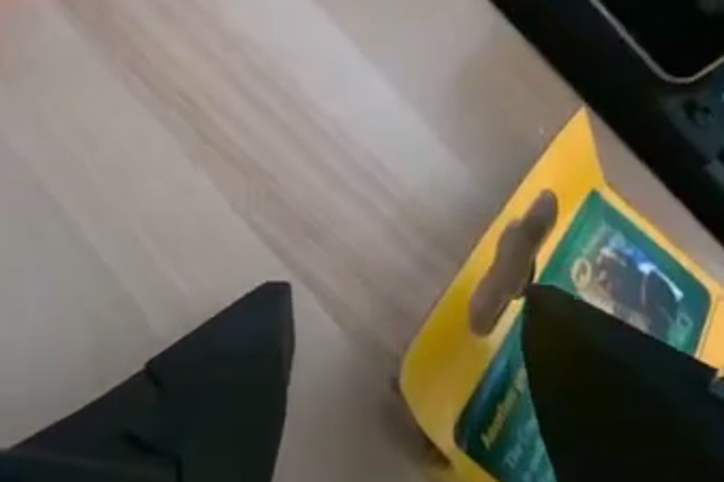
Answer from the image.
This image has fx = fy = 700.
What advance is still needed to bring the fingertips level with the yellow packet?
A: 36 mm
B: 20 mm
B
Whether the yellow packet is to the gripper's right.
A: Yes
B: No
A
